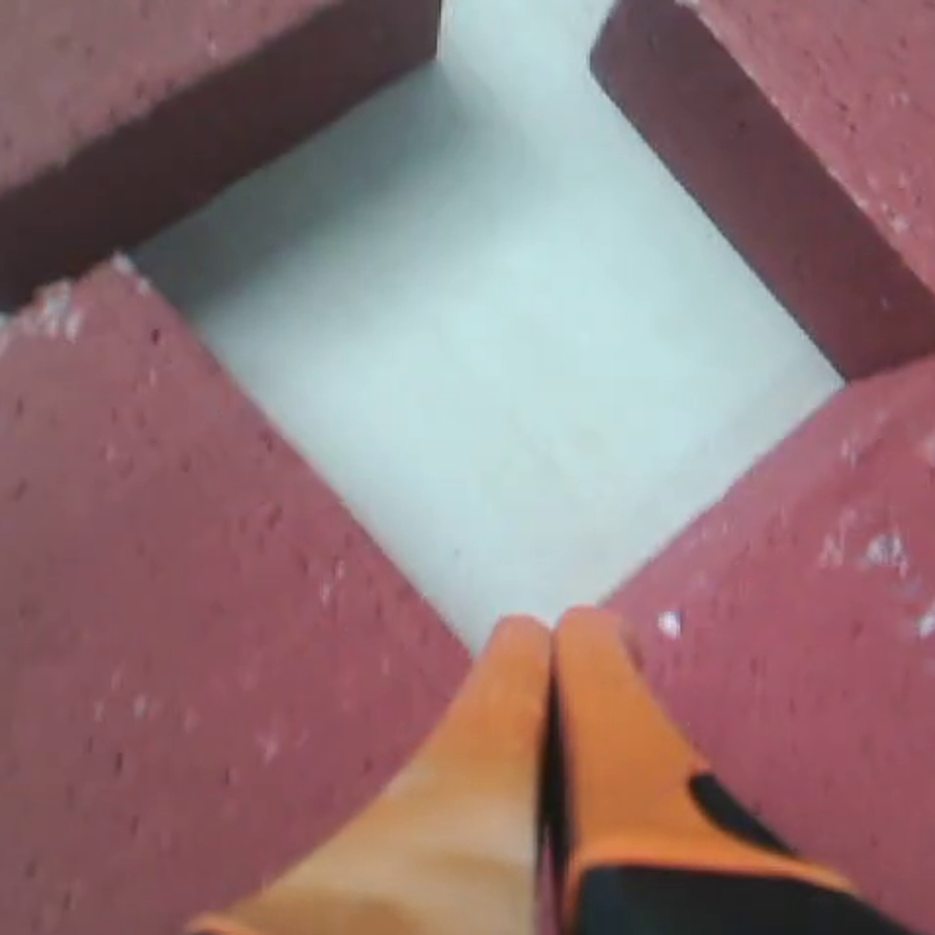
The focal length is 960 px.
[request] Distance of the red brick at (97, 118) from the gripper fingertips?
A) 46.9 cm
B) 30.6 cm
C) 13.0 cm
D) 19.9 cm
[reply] C)
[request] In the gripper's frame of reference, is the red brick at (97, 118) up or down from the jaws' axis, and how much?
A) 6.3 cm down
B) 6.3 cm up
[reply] B)
